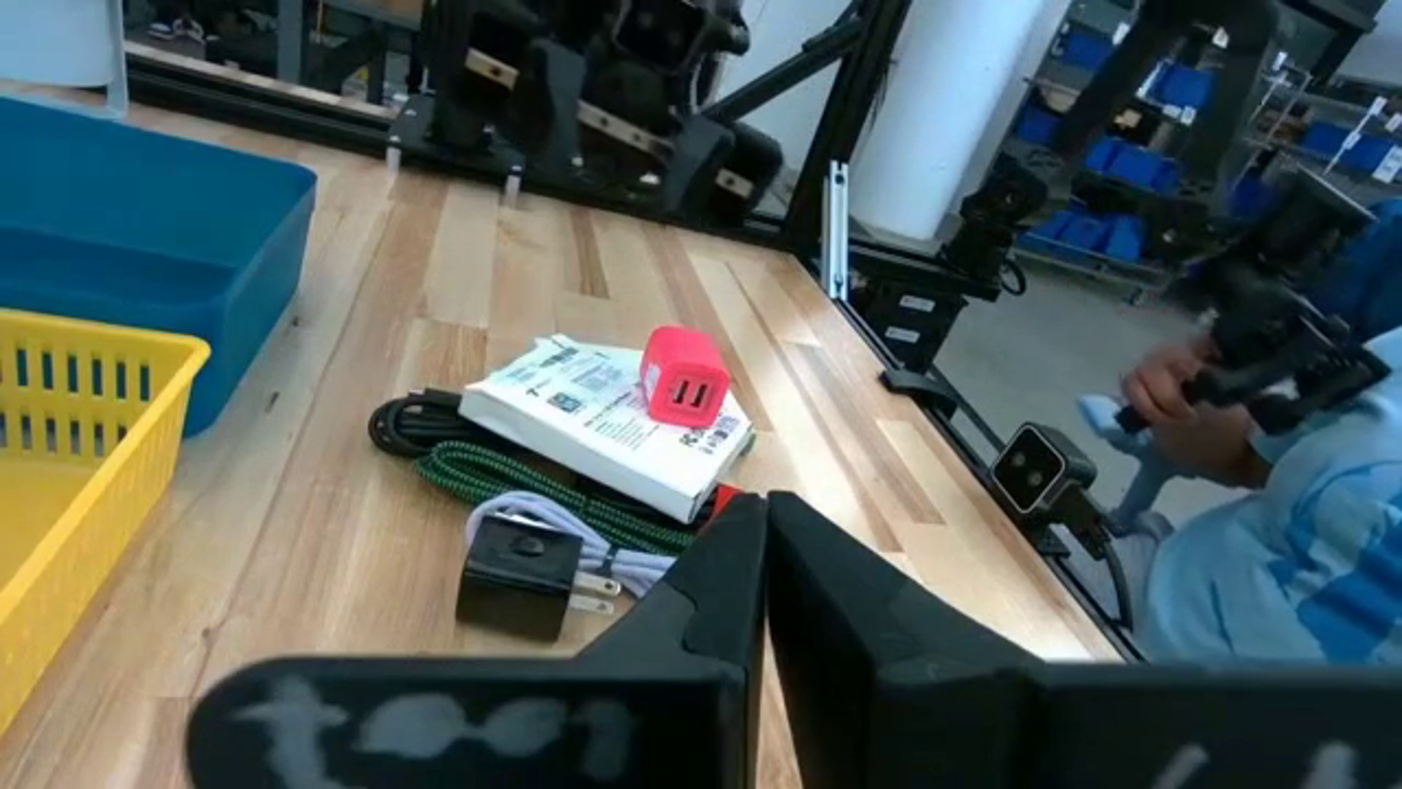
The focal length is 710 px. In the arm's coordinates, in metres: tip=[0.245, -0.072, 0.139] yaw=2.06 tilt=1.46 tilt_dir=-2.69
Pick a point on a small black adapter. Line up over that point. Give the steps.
Small black adapter: at (520, 590)
Going straight down, the gripper lands: below the image
Gap right in the image ≈ -0.039 m
Gap up in the image ≈ 0.100 m
Image right, in the arm's axes = (cos(yaw), sin(yaw)) = (cos(2.06), sin(2.06)) = (-0.470, 0.883)
Image up, in the arm's axes = (-sin(yaw), cos(yaw)) = (-0.883, -0.470)
Move = gap right * image right + gap up * image up = -0.039 * (-0.470, 0.883) + 0.100 * (-0.883, -0.470) = (-0.070, -0.081) m
Goal = tip + move = (0.245, -0.072) + (-0.070, -0.081) = (0.175, -0.153) m
Distance to move = sqrt((-0.070)^2 + (-0.081)^2) = 0.107 m
Lined up before the move (within 0.02 m)? 0.107 >= 0.02, so no
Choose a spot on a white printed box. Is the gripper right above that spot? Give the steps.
White printed box: at (603, 410)
Going straight down, the gripper lands: below the image
Gap right in the image ≈ -0.029 m
Gap up in the image ≈ 0.201 m
Image right, in the arm's axes = (cos(yaw), sin(yaw)) = (cos(2.06), sin(2.06)) = (-0.470, 0.883)
Image up, in the arm's axes = (-sin(yaw), cos(yaw)) = (-0.883, -0.470)
Move = gap right * image right + gap up * image up = -0.029 * (-0.470, 0.883) + 0.201 * (-0.883, -0.470) = (-0.164, -0.120) m
Goal = tip + move = (0.245, -0.072) + (-0.164, -0.120) = (0.081, -0.192) m
Distance to move = sqrt((-0.164)^2 + (-0.120)^2) = 0.203 m
Lined up (within 0.02 m)? 0.203 >= 0.02, so no
